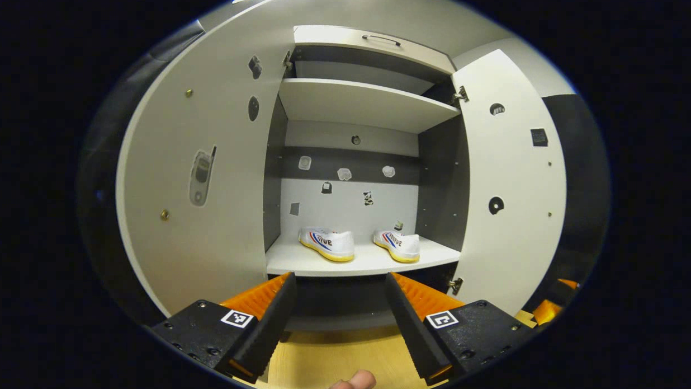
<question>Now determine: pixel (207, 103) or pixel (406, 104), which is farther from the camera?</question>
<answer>pixel (406, 104)</answer>
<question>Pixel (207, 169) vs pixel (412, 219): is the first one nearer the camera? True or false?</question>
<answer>true</answer>
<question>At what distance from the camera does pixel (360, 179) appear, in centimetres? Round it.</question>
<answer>55</answer>
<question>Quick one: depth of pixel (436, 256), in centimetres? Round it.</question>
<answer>36</answer>
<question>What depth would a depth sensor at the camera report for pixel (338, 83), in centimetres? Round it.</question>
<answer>32</answer>
